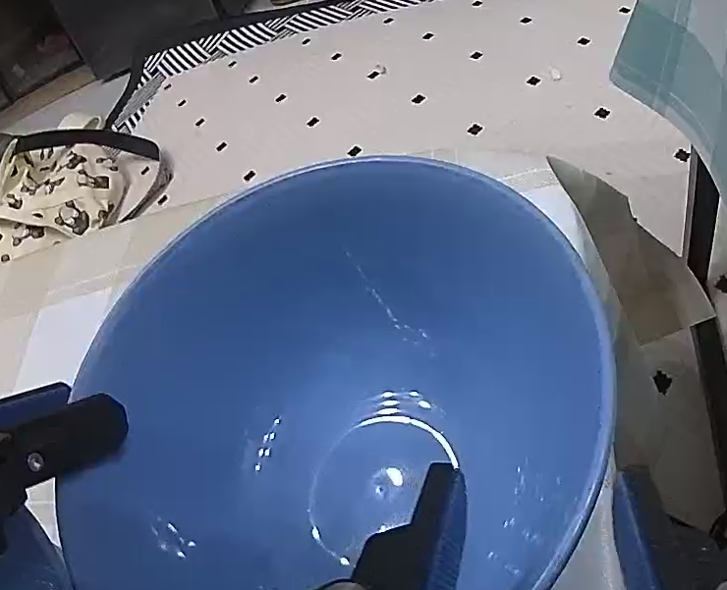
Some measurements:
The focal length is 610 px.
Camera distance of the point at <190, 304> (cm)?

Roughly 21.1 cm from the viewpoint.

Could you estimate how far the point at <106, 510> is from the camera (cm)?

Estimated at 17.0 cm.

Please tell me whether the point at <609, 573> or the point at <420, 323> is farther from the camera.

The point at <420, 323> is further away.

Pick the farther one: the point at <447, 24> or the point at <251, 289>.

The point at <447, 24>, by depth.

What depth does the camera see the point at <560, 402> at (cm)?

The depth is 14.6 cm.

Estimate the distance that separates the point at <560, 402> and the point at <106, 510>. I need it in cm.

roughly 14.2 cm

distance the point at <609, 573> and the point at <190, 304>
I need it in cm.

~17.0 cm

